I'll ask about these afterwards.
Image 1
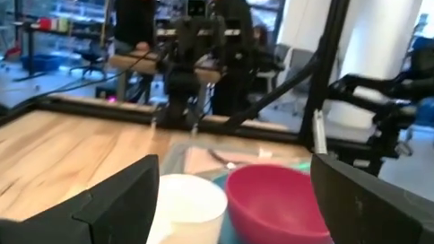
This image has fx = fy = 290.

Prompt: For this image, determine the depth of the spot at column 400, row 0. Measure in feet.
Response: 11.1 feet

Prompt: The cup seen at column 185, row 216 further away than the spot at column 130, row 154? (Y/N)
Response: N

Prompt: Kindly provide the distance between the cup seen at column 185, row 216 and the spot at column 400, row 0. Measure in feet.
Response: 13.4 feet

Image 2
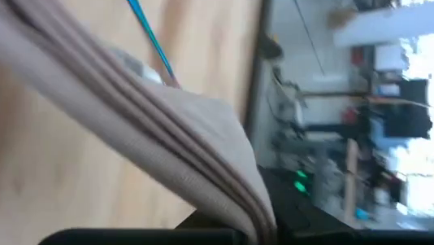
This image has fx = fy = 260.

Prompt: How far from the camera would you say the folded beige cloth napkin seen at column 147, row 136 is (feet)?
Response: 0.2 feet

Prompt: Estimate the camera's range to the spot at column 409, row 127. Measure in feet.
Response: 7.3 feet

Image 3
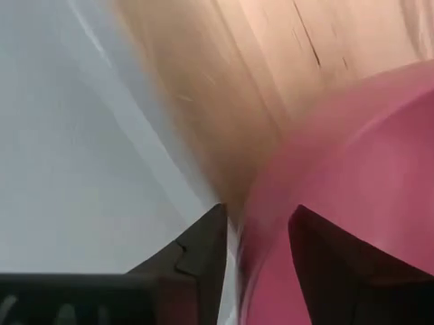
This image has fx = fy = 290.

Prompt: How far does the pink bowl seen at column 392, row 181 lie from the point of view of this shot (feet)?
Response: 0.5 feet

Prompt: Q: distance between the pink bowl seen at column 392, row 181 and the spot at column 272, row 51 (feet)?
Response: 0.3 feet

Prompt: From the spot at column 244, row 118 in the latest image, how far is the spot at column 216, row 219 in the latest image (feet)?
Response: 0.2 feet

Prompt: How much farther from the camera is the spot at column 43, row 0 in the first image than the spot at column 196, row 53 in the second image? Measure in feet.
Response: 12.5 feet

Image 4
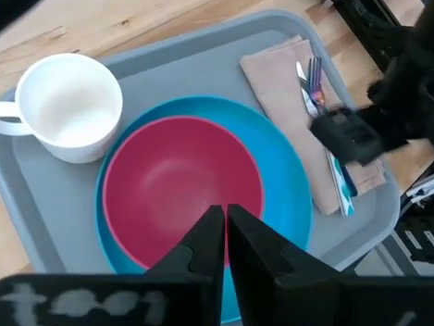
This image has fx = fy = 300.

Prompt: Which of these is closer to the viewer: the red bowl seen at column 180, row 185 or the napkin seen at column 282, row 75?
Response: the red bowl

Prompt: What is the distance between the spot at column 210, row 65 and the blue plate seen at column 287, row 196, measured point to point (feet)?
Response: 0.7 feet

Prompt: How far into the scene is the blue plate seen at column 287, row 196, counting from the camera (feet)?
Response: 1.3 feet

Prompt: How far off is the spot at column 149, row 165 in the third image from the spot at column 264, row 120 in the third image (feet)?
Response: 0.2 feet

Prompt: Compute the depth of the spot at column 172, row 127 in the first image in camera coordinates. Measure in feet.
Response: 2.5 feet

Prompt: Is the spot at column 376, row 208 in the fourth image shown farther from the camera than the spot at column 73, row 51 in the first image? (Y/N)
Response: N

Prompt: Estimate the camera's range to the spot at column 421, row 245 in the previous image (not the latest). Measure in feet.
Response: 0.5 feet

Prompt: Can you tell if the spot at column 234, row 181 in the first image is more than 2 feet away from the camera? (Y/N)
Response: N

